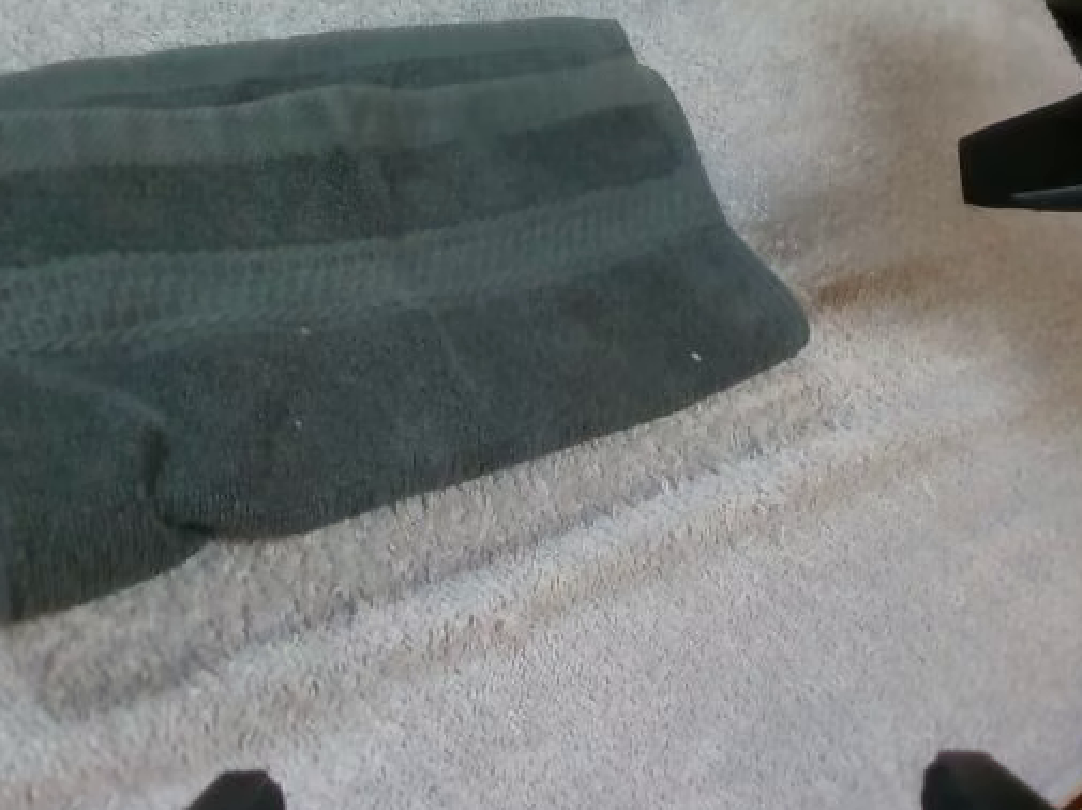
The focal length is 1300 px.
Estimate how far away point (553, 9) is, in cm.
39.0
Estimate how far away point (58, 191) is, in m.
0.290
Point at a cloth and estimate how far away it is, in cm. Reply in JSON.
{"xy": [176, 301], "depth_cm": 29.5}
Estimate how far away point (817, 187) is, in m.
0.424
